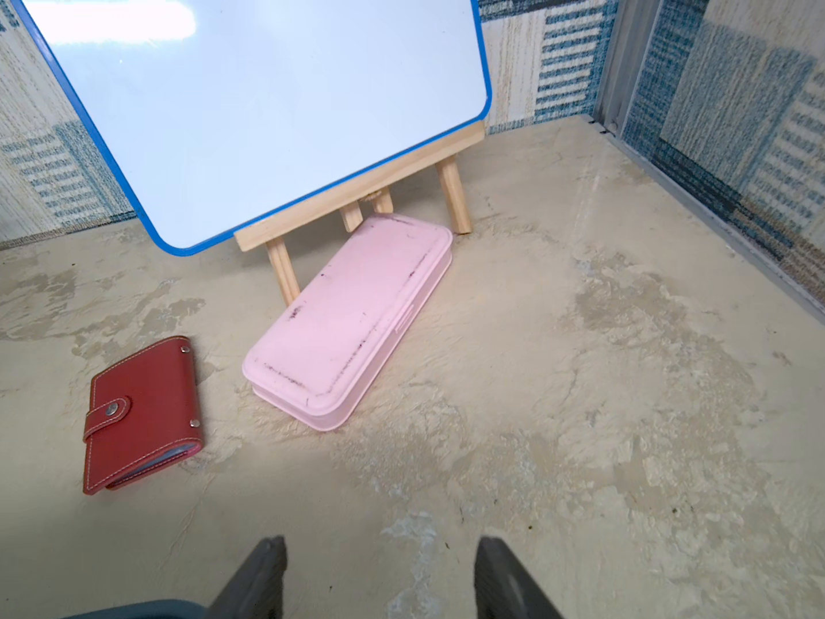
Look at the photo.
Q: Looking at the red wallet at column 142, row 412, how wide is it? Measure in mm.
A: Roughly 86 millimetres.
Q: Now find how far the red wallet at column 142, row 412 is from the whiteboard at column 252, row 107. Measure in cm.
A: About 22.2 centimetres apart.
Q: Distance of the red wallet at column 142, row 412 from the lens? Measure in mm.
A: 290 millimetres from the camera.
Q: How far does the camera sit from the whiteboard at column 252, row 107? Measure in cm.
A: 27.5 centimetres or so.
